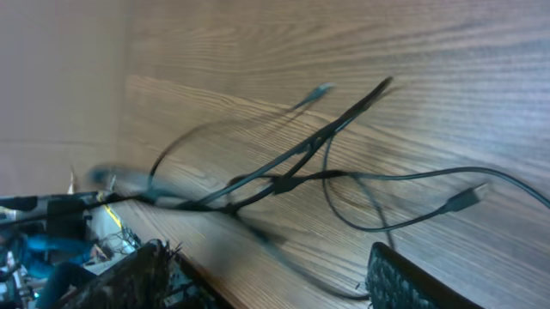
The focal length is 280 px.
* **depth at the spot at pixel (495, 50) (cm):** 26
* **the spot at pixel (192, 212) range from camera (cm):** 59
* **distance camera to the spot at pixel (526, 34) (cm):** 25
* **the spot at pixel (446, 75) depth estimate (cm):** 29
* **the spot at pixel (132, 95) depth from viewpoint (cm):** 79
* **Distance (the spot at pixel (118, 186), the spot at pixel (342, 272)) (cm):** 75
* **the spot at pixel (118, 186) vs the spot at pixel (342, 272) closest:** spot at pixel (342, 272)
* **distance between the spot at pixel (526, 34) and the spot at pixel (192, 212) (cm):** 57
